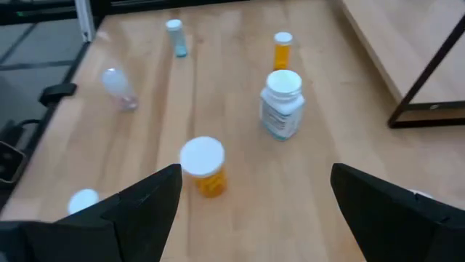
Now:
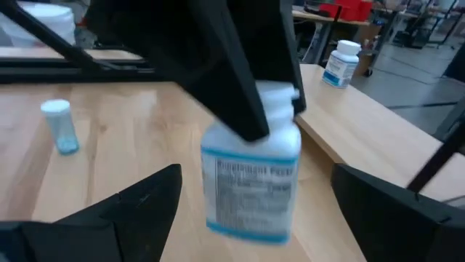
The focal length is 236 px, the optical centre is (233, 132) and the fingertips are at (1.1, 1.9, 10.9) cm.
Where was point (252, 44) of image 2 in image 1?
out of view
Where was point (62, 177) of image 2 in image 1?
[180, 71]
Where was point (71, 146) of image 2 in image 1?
[183, 52]
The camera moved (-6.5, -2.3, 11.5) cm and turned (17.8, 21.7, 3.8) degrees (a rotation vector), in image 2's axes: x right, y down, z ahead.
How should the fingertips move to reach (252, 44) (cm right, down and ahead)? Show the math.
Same point in image 1: out of view, so can't triangulate
Depth by eye: about 13.0 cm
Right of the camera = (x - centre x) * depth / focal length = (252 - 233) * 13.0 / 236 = 1.0 cm
Down from the camera = (y - centre y) * depth / focal length = (44 - 132) * 13.0 / 236 = -4.8 cm
From the fingertips = (right, down, depth) - fingertips = (1.0, -4.8, 13.0) - (1.1, 1.9, 10.9) = (-0.1, -6.7, 2.1) cm
Is that point where the fingertips would close? no
